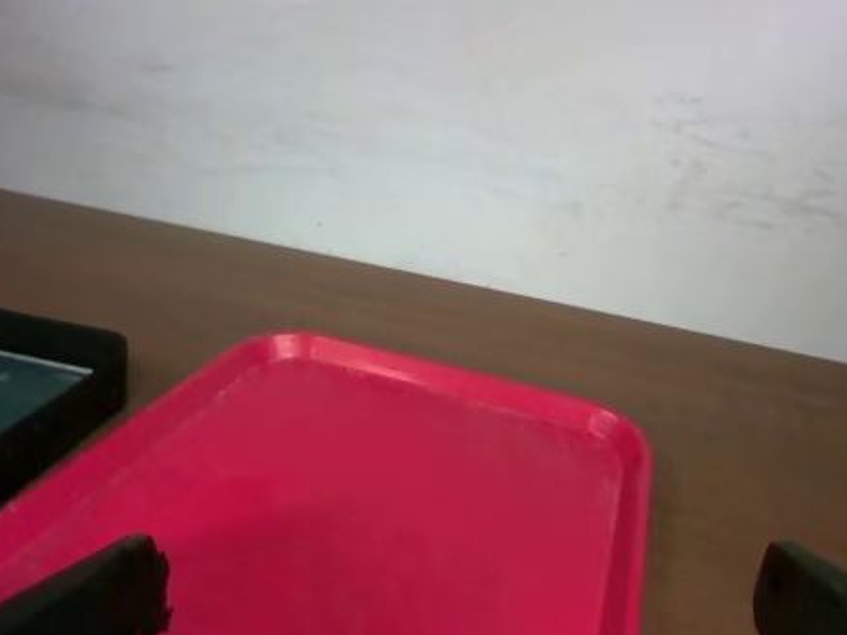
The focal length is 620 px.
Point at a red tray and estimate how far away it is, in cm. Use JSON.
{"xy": [389, 500], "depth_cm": 35.1}
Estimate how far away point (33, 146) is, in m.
0.741
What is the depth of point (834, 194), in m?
0.524
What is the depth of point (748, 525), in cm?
37.0
